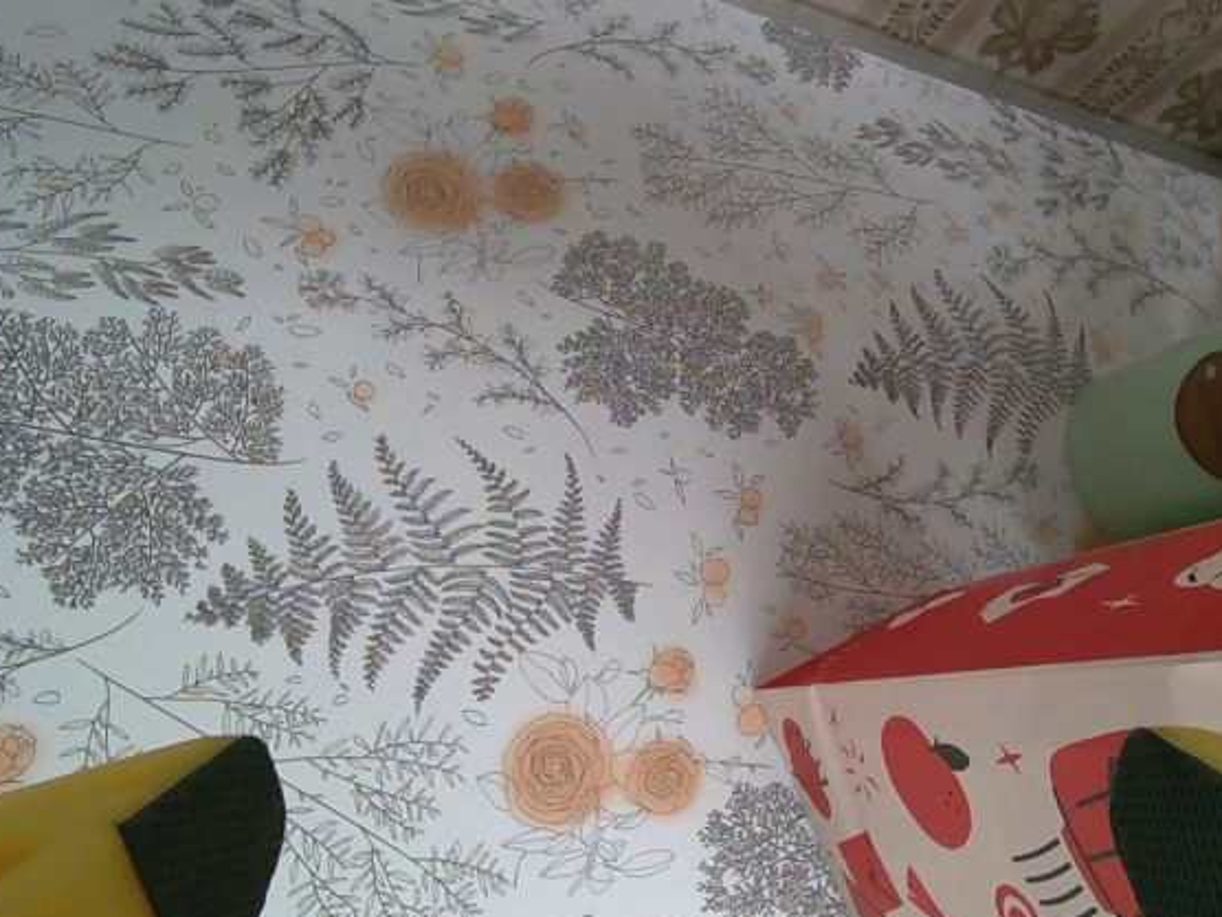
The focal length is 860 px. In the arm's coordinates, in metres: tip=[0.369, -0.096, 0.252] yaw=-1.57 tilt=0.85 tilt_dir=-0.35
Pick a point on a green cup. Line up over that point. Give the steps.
Green cup: pixel (1209, 425)
Spot straight below the gripper: (451, 760)
Offset right in the image: about 0.299 m
Offset up in the image: about 0.131 m
Image right, in the arm's axes = (cos(yaw), sin(yaw)) = (cos(-1.57), sin(-1.57)) = (0.001, -1.000)
Image up, in the arm's axes = (-sin(yaw), cos(yaw)) = (1.000, 0.001)
Move = offset right * image right + offset up * image up = 0.299 * (0.001, -1.000) + 0.131 * (1.000, 0.001) = (0.131, -0.299) m
Goal = tip + move = (0.369, -0.096) + (0.131, -0.299) = (0.500, -0.395) m
Distance to move = sqrt(0.131^2 + (-0.299)^2) = 0.326 m
Lined up before the move (within 0.02 m)? 0.326 >= 0.02, so no
